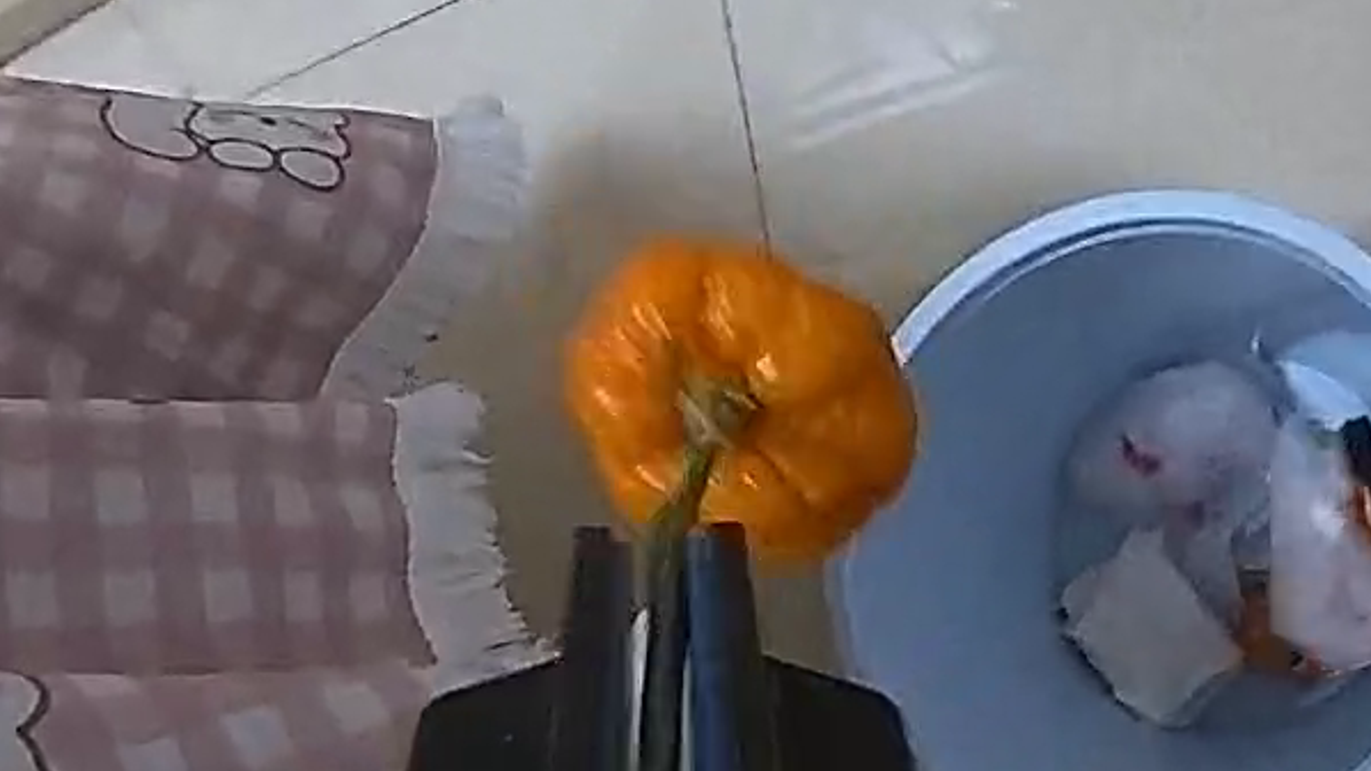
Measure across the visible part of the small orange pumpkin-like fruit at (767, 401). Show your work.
Physical span ≈ 3.8 cm
Edge pixels: (567, 350), (915, 440)
Apparent span = √((915 - 567)² + (440 - 350)²) = 359 px
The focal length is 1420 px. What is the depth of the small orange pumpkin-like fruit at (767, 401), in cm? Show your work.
Depth = focal length · physical span / apparent span = 1420 · 3.8 / 359 = 15.0 cm
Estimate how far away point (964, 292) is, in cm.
50.8
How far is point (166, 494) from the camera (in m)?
0.317
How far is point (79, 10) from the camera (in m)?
1.239
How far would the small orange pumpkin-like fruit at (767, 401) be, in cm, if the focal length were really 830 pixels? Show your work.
Depth = focal length · physical span / apparent span = 830 · 3.8 / 359 = 8.8 cm
